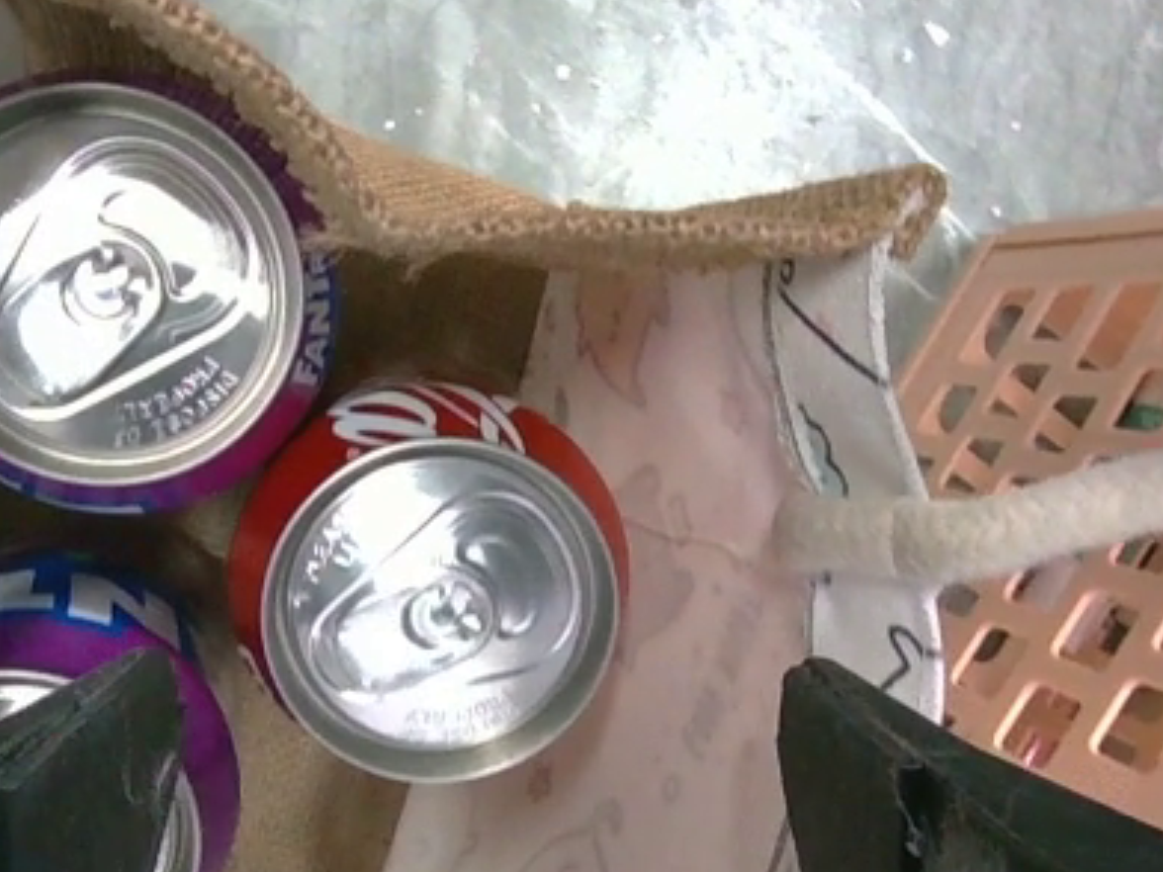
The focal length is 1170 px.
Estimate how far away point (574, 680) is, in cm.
18.4
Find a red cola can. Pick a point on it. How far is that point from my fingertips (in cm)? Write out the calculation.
Where the fingertips would meet: pixel (499, 666), depth ≈ 14.9 cm
Red cola can: pixel (431, 541), depth ≈ 17.4 cm
Ahead = object depth − fingertip depth = 17.4 − 14.9 = 2.5 cm
Right of the fingertips ≈ -1.1 cm
Down from the fingertips ≈ -1.6 cm
Total distance = √(ahead² + right² + down²) = √(2.5² + (-1.1)² + (-1.6)²) = 3.2 cm
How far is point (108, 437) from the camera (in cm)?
16.2
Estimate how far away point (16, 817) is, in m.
0.093
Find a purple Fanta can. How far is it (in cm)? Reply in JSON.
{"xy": [37, 618], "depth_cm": 17.4}
